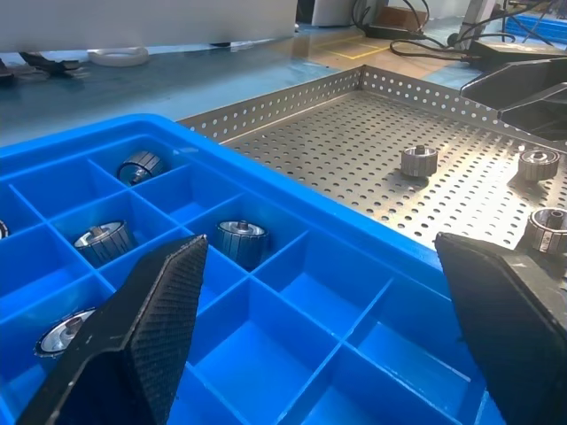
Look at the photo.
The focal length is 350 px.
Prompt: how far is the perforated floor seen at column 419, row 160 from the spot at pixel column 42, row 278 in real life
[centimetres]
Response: roughly 34.0 centimetres

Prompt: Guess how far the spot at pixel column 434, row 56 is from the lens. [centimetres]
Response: It's 82.3 centimetres away.

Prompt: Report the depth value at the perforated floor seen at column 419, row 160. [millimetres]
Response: Estimated at 361 millimetres.

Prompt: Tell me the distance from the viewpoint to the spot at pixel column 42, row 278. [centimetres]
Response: It's about 20.8 centimetres away.

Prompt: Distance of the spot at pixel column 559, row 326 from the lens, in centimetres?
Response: The camera is 6.0 centimetres from the spot at pixel column 559, row 326.

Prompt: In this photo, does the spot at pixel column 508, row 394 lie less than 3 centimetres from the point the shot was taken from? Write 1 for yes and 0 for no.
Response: 0

